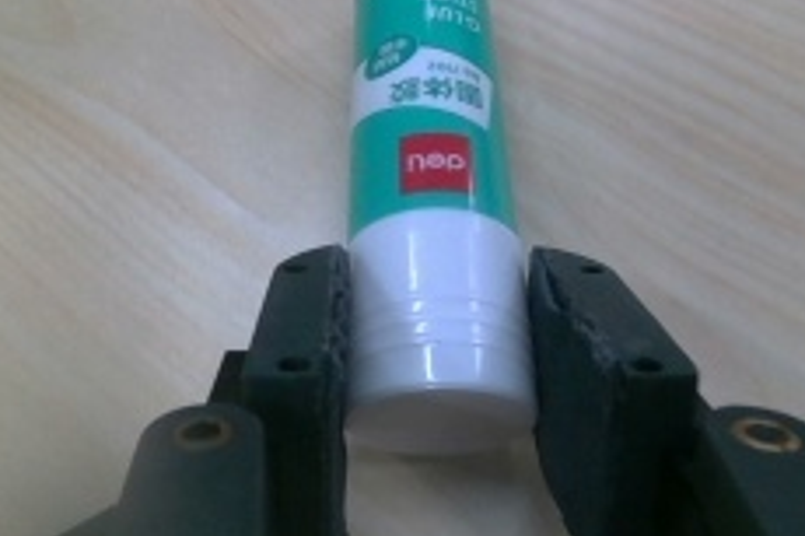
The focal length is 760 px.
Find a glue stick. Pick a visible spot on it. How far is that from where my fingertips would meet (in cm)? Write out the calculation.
Where the fingertips would meet: at (430, 310), depth ≈ 11.2 cm
Glue stick: at (439, 334), depth ≈ 8.6 cm
Forward = object depth - fingertip depth = 8.6 - 11.2 = -2.6 cm
Right of the fingertips ≈ -0.1 cm
Down from the fingertips ≈ 0.1 cm
Straight-line distance = √(forward² + right² + down²) = √((-2.6)² + (-0.1)² + 0.1²) = 2.6 cm
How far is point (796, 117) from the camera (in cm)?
13.5
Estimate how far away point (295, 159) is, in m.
0.145
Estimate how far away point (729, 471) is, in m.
0.064
